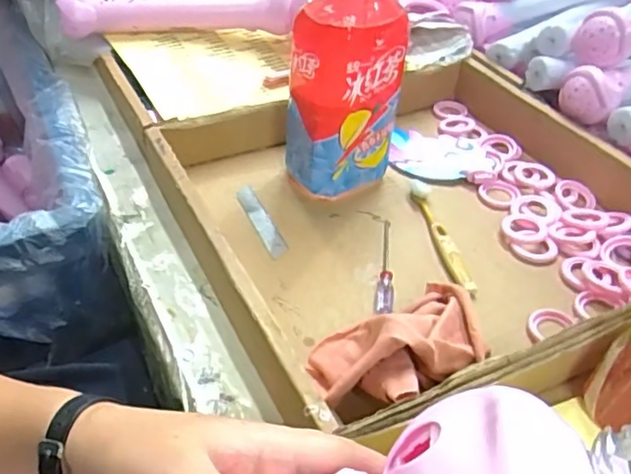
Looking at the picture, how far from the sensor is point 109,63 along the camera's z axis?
61.9cm

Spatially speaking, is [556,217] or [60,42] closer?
[556,217]

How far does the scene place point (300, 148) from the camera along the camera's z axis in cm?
53.3

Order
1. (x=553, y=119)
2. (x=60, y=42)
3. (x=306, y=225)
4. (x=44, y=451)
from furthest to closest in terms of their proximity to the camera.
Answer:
(x=60, y=42)
(x=553, y=119)
(x=306, y=225)
(x=44, y=451)

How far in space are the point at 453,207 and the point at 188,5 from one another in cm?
36.2

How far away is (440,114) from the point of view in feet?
2.229

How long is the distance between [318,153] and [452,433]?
352 mm

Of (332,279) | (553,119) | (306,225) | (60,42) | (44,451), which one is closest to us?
(44,451)

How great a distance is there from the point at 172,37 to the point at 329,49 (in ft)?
0.894

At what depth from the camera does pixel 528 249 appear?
0.526m

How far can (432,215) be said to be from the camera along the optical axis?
55.1 centimetres

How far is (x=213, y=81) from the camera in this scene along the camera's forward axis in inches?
24.32

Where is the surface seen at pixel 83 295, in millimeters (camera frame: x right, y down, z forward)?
(-223, 56, 561)

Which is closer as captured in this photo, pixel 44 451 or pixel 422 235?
pixel 44 451

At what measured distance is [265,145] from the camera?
0.614m

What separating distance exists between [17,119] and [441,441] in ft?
3.187

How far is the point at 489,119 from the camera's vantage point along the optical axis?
2.154 feet

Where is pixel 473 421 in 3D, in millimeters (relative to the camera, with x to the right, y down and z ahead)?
(50, 58, 198)

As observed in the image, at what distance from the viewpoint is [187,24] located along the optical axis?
2.163 ft

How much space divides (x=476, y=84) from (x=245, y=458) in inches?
20.79

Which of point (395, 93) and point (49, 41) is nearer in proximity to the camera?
point (395, 93)

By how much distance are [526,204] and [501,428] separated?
16.22 inches

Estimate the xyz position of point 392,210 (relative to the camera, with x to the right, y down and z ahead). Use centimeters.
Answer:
(6.9, -2.5, 55.9)
